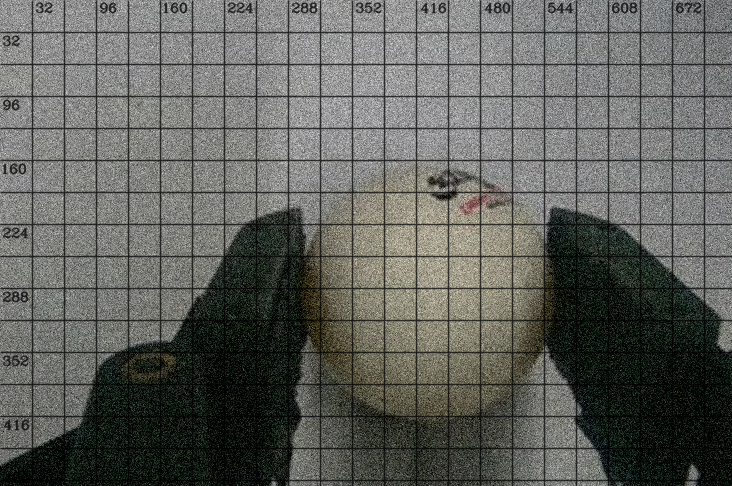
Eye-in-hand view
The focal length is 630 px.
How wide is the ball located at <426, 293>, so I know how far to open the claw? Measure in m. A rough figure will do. 0.03
